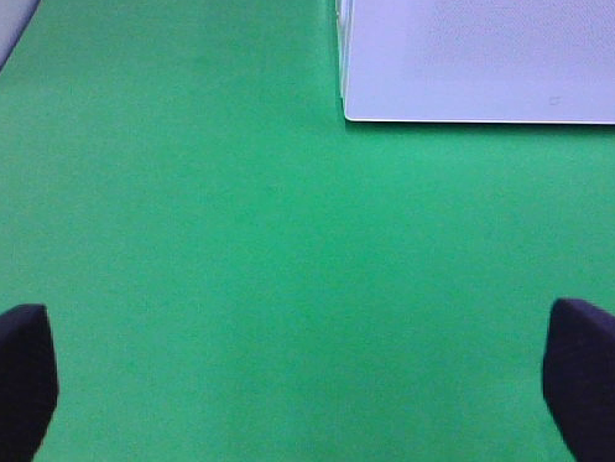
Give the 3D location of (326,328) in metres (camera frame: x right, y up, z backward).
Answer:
(0.012, -0.063, -0.400)

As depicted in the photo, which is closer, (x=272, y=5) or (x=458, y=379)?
(x=458, y=379)

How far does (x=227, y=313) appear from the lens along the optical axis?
0.408 m

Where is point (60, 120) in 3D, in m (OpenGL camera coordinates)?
(-0.215, 0.096, -0.526)

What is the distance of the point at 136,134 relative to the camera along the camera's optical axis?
51.5 cm

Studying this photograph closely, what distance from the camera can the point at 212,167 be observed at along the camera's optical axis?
19.25 inches

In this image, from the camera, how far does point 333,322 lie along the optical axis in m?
0.403

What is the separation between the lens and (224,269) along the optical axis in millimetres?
429

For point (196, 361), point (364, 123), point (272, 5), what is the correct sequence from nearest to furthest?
point (196, 361), point (364, 123), point (272, 5)

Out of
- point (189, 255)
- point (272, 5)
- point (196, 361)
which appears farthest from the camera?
point (272, 5)

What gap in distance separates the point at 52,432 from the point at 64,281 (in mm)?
104

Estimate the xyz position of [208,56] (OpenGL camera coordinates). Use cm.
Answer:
(-9.6, 16.8, -57.9)

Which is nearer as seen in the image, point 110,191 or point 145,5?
point 110,191

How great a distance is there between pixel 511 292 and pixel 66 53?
46.1 cm

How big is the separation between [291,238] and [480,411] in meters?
0.169

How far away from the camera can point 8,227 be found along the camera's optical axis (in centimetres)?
45.5

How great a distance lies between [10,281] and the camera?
1.398 feet

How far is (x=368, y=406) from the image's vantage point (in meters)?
0.369

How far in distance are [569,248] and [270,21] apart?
0.364 meters

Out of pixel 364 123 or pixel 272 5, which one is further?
pixel 272 5

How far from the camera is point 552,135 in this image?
0.505 m

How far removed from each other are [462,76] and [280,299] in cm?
22.1

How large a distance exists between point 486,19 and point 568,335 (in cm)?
36.7
